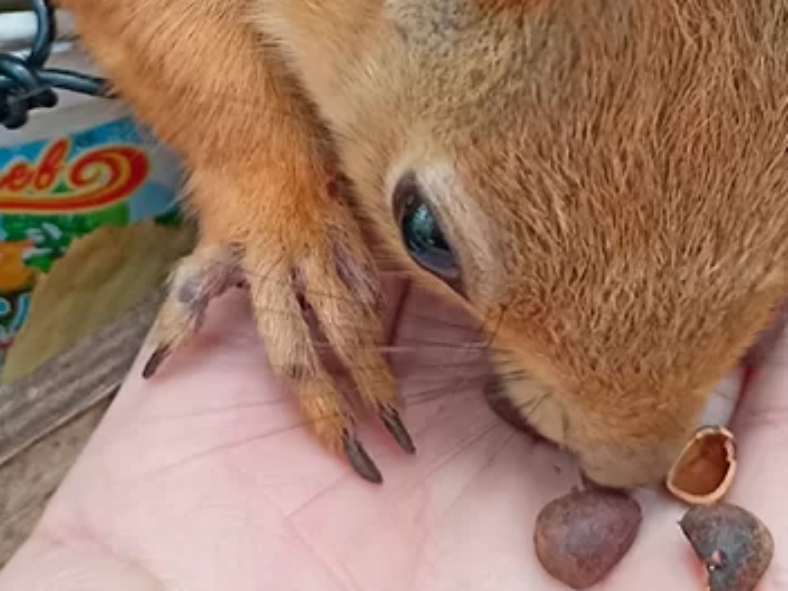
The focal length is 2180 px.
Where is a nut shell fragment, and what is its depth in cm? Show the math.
Pixel: (585, 536)
Opposite edges: (542, 567), (632, 498)
Size in pixels = √((632 - 542)² + (567 - 498)²) = 113 px
Physical size ≈ 1.2 cm
Depth = focal length · physical size / size in pixels = 2180 · 1.2 / 113 = 23.2 cm
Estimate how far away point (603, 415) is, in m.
0.209
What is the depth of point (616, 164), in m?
0.197
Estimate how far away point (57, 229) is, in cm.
30.4
